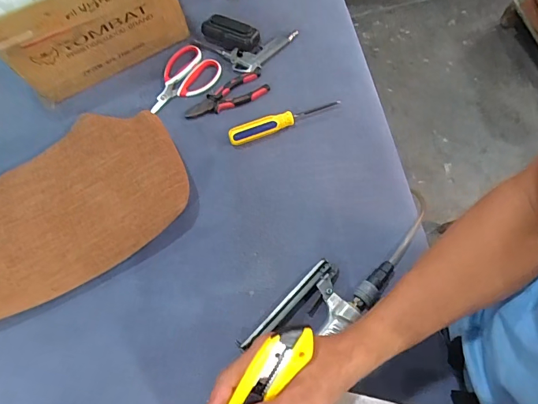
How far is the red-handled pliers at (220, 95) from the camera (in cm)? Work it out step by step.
Edges: (186, 118), (265, 84)
Actual size across the view ≈ 15.2 cm
Size in the image = √((265 - 186)² + (118 - 84)²) = 86 px
Focal length ≈ 380 px
Distance from the camera = focal length × actual size / size in the image = 380 × 15.2 / 86 = 67.2 cm
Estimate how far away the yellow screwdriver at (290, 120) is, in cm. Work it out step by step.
Edges: (229, 140), (340, 101)
Actual size across the view ≈ 20.0 cm
Size in the image = √((340 - 229)² + (140 - 101)²) = 118 px
Distance from the camera = focal length × actual size / size in the image = 380 × 20.0 / 118 = 64.4 cm
